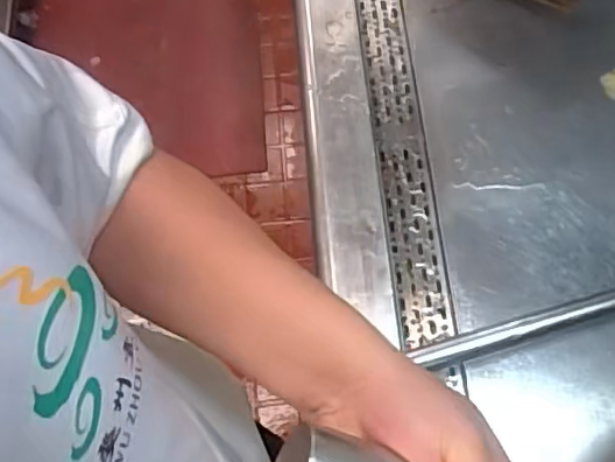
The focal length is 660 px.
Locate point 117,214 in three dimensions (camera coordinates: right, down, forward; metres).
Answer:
(-0.106, -0.010, 0.387)

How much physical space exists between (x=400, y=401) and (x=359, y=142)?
0.431 meters

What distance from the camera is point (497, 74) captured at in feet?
2.627

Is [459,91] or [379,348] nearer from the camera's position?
[379,348]

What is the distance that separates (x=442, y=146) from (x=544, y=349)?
26.1 centimetres

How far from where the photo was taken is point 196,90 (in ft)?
6.005

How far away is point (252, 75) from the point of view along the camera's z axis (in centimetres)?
171.8

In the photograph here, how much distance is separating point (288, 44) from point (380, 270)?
3.947 ft

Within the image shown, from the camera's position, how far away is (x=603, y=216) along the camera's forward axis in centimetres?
73.6

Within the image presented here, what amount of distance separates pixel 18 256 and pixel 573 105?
70.9 cm

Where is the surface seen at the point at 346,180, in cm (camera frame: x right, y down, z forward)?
(4.3, -5.5, 70.3)

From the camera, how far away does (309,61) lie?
0.750 m

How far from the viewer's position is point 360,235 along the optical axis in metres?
0.680

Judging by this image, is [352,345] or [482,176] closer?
[352,345]

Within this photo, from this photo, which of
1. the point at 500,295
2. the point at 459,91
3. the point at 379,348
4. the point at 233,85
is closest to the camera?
the point at 379,348

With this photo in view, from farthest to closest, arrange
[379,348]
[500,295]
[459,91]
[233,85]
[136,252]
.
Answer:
[233,85]
[459,91]
[500,295]
[136,252]
[379,348]

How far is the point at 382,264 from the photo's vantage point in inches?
26.42

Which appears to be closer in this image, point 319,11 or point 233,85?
point 319,11

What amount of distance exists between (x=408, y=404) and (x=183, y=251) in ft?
0.492

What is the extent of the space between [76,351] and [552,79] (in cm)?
70.6

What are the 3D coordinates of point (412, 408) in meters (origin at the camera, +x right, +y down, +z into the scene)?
(0.052, 0.085, 0.321)

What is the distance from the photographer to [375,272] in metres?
0.674

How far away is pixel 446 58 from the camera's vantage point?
32.28 inches
